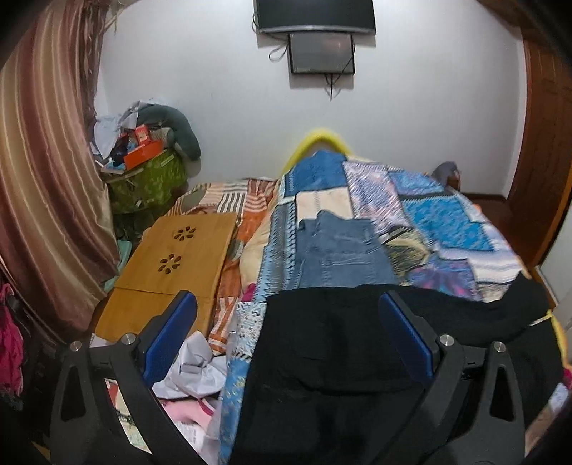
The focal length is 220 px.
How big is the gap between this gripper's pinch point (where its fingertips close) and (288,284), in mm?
311

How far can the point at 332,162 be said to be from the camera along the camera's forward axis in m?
0.73

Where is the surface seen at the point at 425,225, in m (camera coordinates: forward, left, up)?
(0.514, -0.375, 0.016)

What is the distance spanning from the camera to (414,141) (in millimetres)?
1334

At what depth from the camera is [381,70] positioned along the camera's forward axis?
105.2cm

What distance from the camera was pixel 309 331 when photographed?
29.3 centimetres

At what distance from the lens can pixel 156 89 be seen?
3.671 feet

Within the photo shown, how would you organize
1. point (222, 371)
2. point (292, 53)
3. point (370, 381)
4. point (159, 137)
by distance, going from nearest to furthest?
point (370, 381), point (222, 371), point (292, 53), point (159, 137)

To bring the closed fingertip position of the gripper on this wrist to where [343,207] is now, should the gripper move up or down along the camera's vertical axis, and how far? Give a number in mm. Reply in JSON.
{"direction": "up", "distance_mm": 101}

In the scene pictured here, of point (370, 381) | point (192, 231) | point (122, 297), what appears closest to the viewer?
point (370, 381)

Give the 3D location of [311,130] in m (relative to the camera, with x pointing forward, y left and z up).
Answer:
(1.348, -0.165, 0.665)

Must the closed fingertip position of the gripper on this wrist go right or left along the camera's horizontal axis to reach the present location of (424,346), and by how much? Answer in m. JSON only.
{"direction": "right", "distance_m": 0.056}

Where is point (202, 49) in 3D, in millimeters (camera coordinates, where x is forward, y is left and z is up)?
(989, 550, 1178)

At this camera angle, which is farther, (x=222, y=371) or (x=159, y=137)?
(x=159, y=137)

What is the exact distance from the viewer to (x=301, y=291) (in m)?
0.36

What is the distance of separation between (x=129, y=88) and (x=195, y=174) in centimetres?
92.9

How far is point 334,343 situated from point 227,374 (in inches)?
6.46

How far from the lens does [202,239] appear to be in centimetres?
62.5

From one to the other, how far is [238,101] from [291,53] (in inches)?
18.31

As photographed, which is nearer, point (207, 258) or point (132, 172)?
point (207, 258)

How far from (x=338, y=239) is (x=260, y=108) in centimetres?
114.4

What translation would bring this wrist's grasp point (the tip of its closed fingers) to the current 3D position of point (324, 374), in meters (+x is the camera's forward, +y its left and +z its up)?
(0.107, -0.048, -0.150)

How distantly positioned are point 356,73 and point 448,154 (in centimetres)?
98.6

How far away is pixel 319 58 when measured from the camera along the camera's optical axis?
39.33 inches

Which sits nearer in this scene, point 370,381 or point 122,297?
point 370,381

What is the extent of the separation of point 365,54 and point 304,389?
1607 millimetres

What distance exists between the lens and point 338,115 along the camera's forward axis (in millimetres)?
1281
